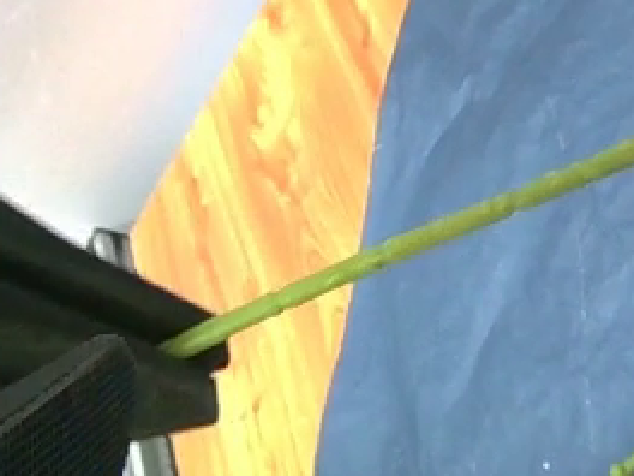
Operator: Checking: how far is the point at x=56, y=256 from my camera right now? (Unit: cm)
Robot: 19.8
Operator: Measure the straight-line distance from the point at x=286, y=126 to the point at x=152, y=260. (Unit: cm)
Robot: 17.2
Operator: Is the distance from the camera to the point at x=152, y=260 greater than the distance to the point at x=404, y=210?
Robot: Yes
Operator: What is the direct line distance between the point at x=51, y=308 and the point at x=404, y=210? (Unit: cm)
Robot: 29.2
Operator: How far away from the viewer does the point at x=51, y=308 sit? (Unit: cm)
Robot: 19.3
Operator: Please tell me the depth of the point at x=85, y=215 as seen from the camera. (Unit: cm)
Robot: 77.2
